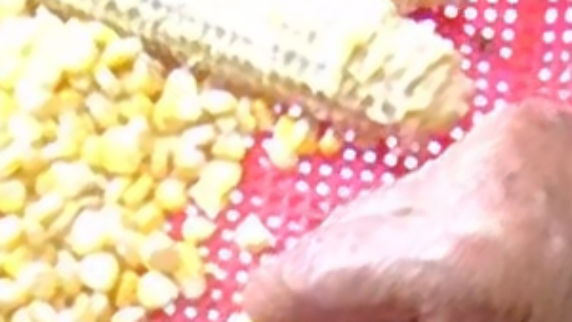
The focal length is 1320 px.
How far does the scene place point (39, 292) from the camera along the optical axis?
35.4 centimetres

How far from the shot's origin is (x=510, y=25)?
1.322 feet

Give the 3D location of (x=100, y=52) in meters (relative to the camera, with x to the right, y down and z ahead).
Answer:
(-0.054, -0.031, 0.382)

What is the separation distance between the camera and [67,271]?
356 mm

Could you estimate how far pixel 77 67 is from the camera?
0.38m

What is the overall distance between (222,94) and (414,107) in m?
0.06

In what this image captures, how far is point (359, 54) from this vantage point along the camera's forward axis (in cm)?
36.2

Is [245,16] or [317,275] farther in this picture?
[245,16]

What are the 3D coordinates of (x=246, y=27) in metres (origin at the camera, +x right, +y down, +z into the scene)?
(-0.011, -0.037, 0.370)

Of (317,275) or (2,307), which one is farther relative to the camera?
(2,307)

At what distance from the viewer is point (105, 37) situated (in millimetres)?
385

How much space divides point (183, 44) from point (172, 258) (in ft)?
0.20

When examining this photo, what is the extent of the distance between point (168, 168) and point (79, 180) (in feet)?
0.09

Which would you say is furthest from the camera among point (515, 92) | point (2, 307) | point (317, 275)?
point (515, 92)

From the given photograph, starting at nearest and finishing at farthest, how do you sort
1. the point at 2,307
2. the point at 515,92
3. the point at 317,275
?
1. the point at 317,275
2. the point at 2,307
3. the point at 515,92

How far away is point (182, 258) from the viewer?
36.5 cm

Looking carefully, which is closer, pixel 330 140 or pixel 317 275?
pixel 317 275

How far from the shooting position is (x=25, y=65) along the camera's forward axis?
0.38 metres

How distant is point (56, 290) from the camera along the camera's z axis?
13.99 inches

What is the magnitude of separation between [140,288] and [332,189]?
63 millimetres

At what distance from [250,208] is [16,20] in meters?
0.09

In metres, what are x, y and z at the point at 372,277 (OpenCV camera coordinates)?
(0.017, 0.023, 0.260)
